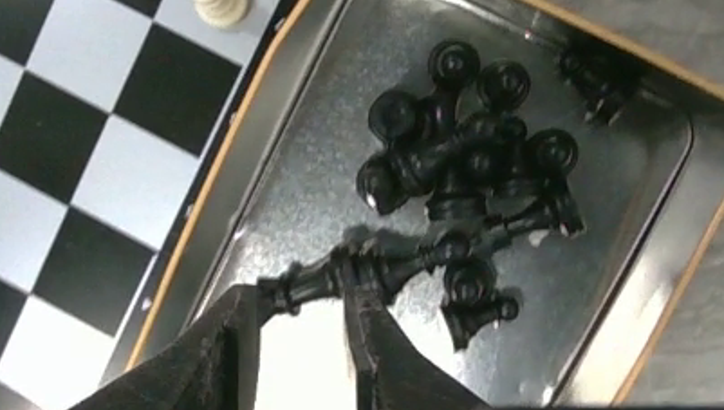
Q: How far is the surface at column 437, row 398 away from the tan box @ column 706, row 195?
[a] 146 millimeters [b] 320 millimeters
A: a
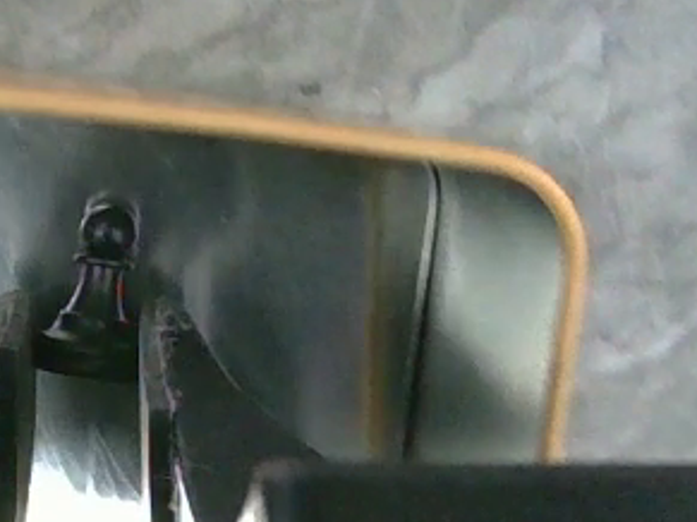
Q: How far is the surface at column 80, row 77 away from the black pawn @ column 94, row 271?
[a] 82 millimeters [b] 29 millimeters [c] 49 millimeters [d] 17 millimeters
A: b
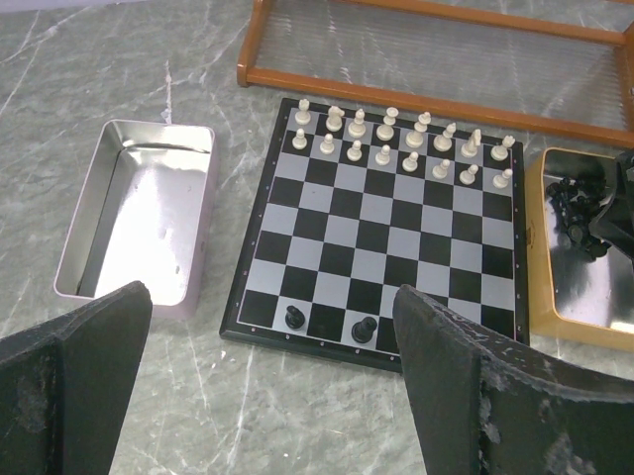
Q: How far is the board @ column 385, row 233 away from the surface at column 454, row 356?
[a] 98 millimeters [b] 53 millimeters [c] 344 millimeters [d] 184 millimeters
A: c
